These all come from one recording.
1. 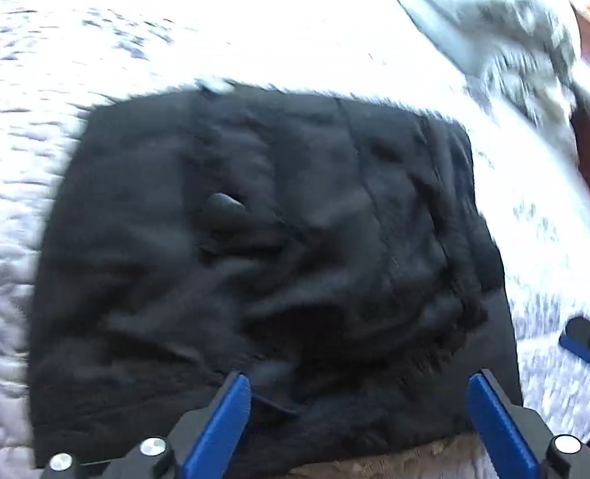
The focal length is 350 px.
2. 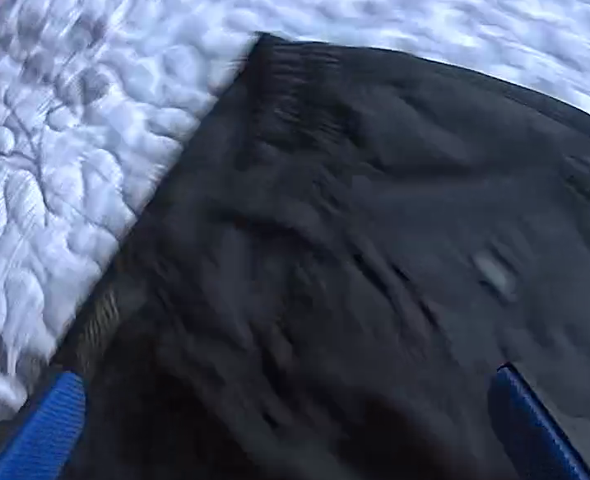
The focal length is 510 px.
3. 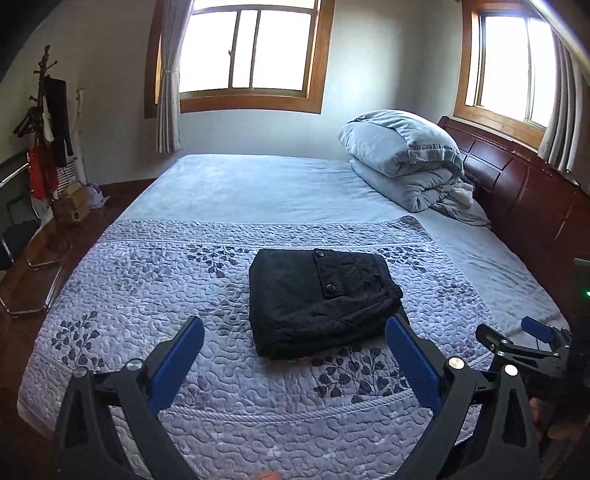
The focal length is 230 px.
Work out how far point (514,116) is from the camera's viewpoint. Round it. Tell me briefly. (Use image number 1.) Roughly 37 inches.
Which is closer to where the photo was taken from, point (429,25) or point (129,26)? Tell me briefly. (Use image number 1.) That would be point (129,26).
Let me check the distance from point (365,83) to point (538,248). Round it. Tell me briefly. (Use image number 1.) It's about 18 inches.
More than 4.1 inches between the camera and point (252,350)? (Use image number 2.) yes
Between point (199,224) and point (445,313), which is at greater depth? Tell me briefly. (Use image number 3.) Point (199,224) sits farther back.
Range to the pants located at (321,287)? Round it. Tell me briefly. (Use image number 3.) Depth: 18 inches.
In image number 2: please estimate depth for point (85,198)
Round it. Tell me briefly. Looks like 9 inches.
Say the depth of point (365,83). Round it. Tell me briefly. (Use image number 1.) Looks like 23 inches.
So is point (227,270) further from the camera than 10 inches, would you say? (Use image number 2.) no
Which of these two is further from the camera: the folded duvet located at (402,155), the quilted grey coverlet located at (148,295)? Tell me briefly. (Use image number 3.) the folded duvet
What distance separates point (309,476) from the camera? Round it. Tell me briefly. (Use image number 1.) Approximately 8 inches.
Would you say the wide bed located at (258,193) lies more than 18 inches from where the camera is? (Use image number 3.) yes
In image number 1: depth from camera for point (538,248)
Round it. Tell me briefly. Estimated at 22 inches.
